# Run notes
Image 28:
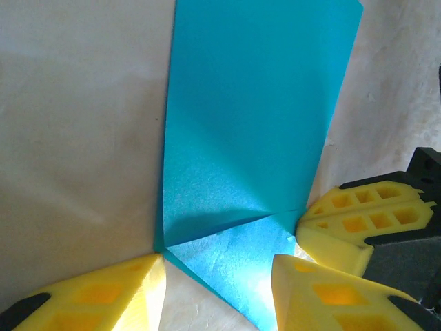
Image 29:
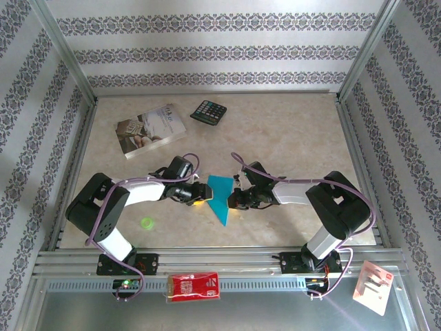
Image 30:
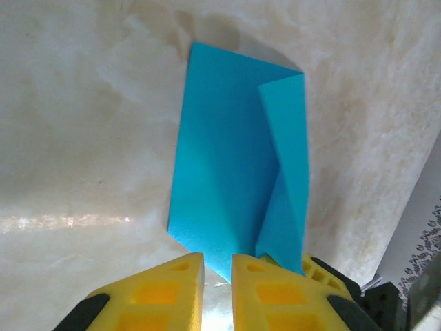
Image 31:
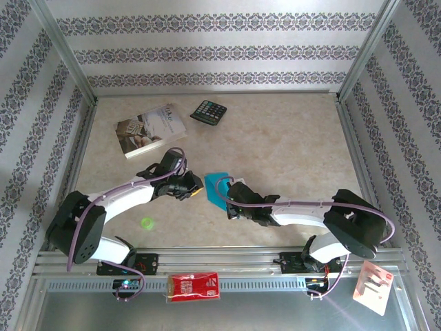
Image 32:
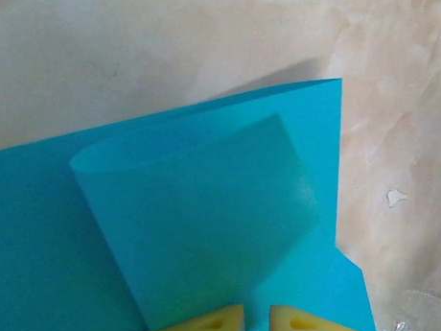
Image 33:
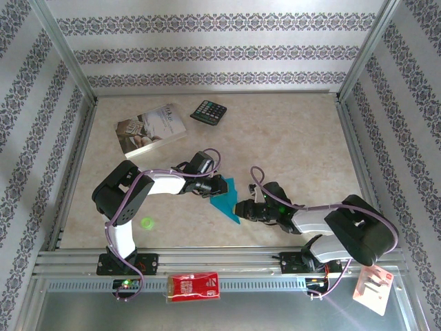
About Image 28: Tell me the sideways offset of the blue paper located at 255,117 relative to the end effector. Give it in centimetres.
1.4 cm right

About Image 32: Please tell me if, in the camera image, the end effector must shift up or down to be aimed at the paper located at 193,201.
Up

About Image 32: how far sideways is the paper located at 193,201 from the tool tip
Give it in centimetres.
1.2 cm left

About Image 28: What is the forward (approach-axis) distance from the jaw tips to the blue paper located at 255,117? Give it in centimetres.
3.2 cm

